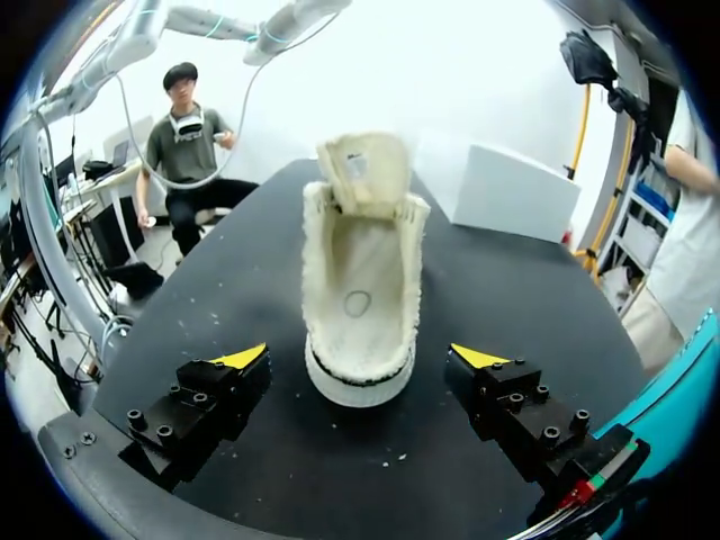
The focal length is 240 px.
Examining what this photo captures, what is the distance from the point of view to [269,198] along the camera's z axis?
0.406m

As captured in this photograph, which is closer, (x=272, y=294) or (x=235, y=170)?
(x=272, y=294)

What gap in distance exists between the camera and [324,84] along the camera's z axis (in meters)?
1.116

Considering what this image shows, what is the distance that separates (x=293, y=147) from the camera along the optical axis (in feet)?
4.506

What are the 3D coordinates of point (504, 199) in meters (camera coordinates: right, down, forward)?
(0.245, -0.115, 0.344)

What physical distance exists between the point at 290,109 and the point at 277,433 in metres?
1.597

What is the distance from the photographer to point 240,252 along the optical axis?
0.266 m

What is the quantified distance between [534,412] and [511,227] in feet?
1.364

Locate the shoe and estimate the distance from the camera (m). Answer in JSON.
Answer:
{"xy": [360, 270], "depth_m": 0.244}

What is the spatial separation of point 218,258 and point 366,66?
142.1 centimetres

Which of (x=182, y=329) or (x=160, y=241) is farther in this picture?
(x=160, y=241)

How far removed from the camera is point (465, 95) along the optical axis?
1.078 m

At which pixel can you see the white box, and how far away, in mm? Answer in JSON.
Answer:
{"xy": [518, 191], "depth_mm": 332}

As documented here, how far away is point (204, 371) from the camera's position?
0.068 m

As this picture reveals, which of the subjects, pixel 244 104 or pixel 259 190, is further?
pixel 244 104

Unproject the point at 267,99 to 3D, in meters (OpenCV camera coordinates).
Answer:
(-0.604, -1.068, 1.159)

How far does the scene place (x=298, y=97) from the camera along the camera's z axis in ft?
3.815

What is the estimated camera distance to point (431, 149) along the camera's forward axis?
48.9 cm

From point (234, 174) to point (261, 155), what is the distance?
0.272 meters
